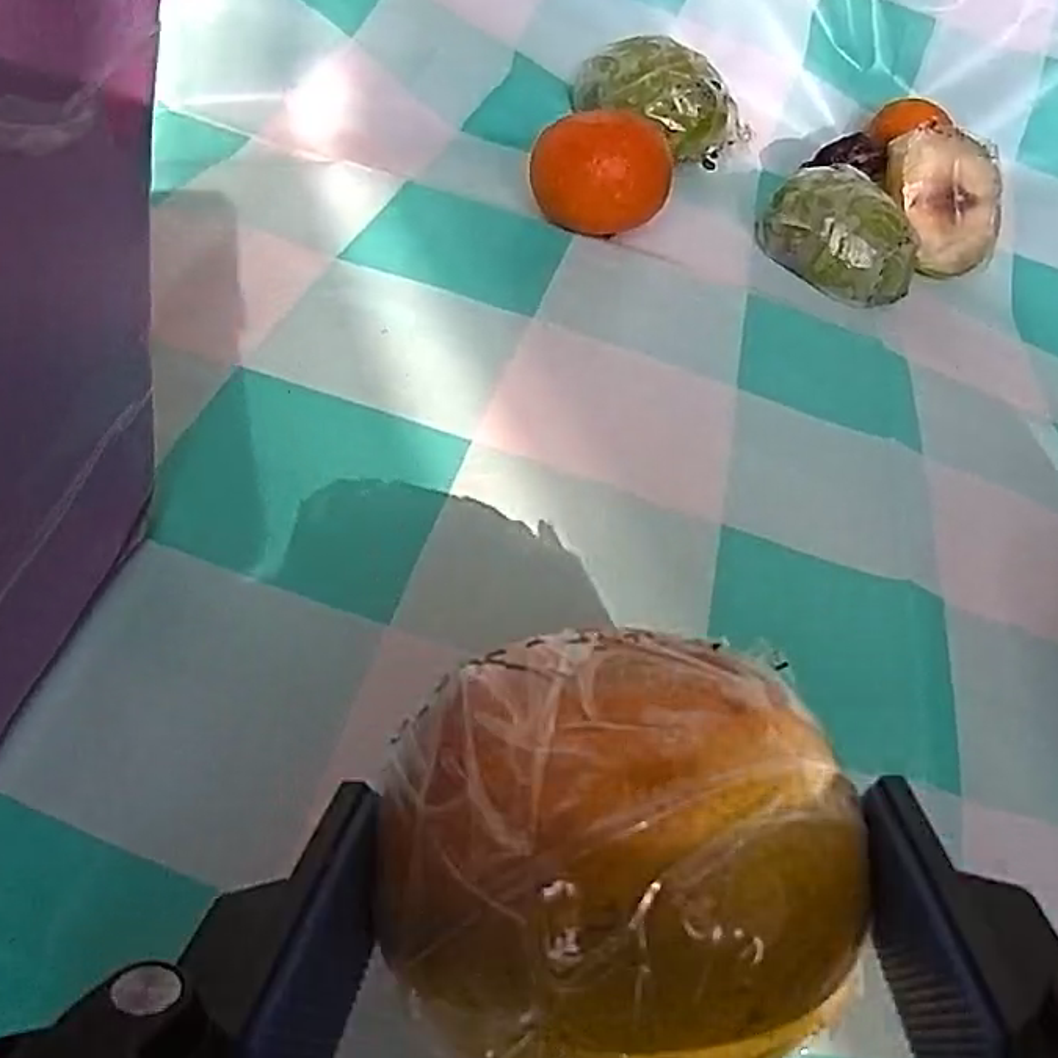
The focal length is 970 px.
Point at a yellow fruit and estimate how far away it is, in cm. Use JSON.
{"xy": [618, 834], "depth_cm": 9.3}
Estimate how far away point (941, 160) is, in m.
0.344
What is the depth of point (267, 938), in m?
0.080
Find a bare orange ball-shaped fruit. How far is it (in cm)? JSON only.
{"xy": [601, 170], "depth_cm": 27.7}
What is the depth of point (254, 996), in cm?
7.2
